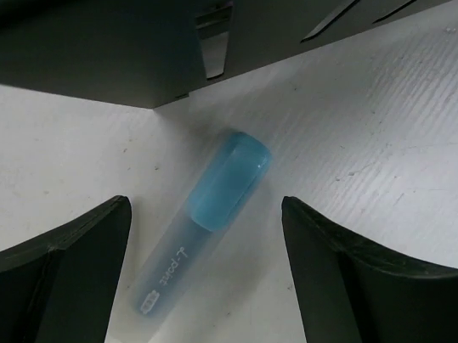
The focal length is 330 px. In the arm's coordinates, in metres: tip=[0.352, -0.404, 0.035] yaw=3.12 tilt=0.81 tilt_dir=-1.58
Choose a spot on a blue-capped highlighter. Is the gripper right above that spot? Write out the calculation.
Blue-capped highlighter: pixel (241, 162)
Where the gripper would land: (205, 203)
Error right in the picture ≈ 0.017 m
Error up in the picture ≈ 0.018 m
Picture right, in the arm's axes = (cos(yaw), sin(yaw)) = (cos(3.12), sin(3.12)) = (-1.000, 0.022)
Picture up, in the arm's axes = (-sin(yaw), cos(yaw)) = (-0.022, -1.000)
Move = error right × picture right + error up × picture up = 0.017 × (-1.000, 0.022) + 0.018 × (-0.022, -1.000) = (-0.017, -0.018) m
Target = tip + move = (0.352, -0.404) + (-0.017, -0.018) = (0.335, -0.422) m
Length of the move = √((-0.017)² + (-0.018)²) = 0.025 m
Lined up (within 0.02 m)? 0.025 ≥ 0.02, so no
